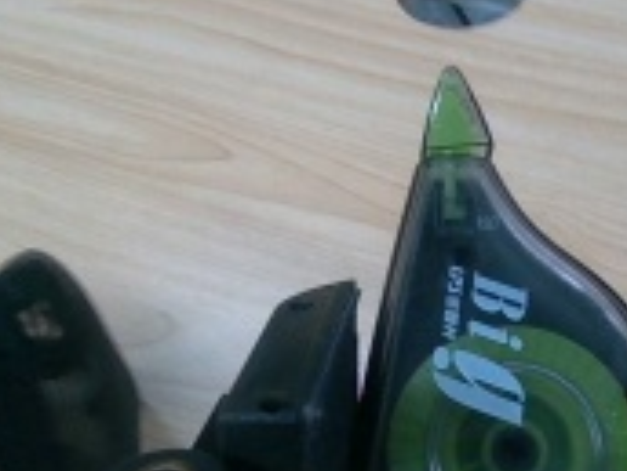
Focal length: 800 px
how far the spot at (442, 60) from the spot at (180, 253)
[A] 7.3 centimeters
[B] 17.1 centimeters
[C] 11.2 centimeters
C
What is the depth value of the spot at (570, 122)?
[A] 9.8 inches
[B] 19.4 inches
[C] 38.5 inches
A
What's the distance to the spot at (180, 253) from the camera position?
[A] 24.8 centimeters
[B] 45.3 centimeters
A
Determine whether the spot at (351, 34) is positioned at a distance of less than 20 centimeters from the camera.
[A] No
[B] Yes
A
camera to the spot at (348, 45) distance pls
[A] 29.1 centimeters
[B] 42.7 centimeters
A
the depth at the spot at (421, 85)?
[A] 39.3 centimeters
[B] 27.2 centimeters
B
